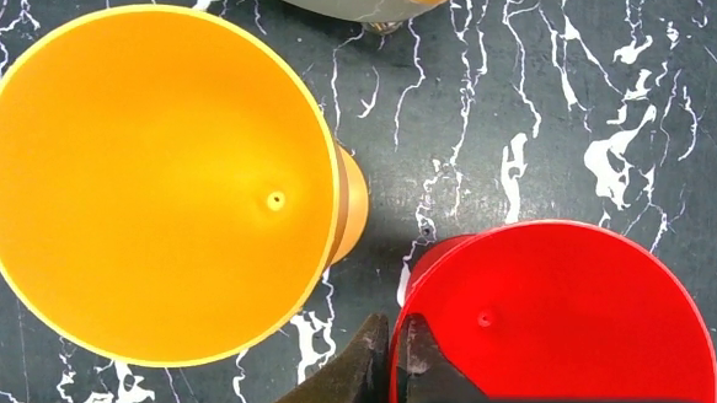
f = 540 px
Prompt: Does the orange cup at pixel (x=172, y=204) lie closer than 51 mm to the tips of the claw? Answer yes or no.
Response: no

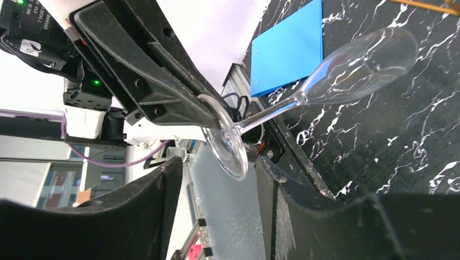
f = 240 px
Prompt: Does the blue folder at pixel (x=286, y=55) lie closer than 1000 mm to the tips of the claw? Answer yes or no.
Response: yes

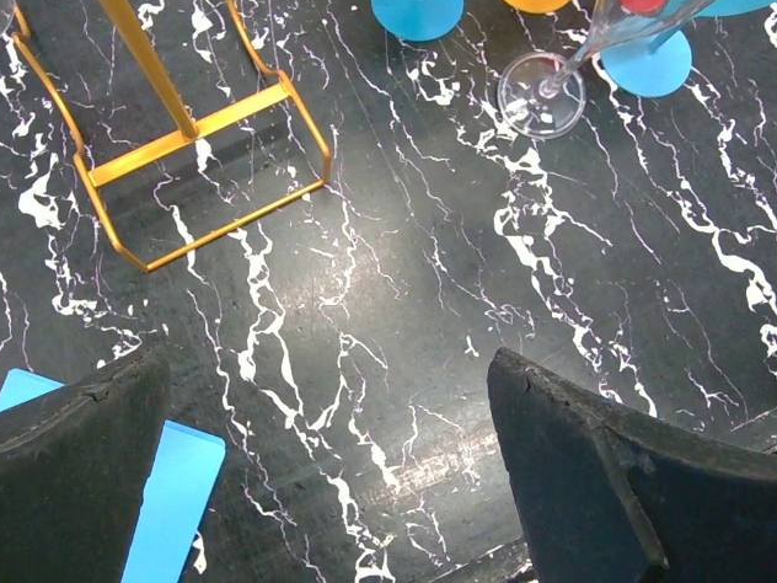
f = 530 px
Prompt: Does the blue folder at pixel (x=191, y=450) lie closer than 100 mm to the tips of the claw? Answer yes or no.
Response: no

